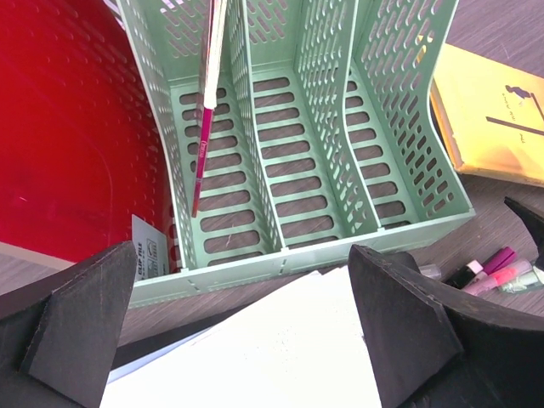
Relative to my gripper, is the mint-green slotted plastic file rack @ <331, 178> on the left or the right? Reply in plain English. To grasp the mint-green slotted plastic file rack @ <331, 178>, the jaws have to slide right.
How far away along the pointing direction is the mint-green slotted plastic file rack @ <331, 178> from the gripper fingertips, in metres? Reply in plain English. Ignoring sideways offset, the mint-green slotted plastic file rack @ <331, 178> is ahead of the fingertips along the gripper's axis by 0.197m.
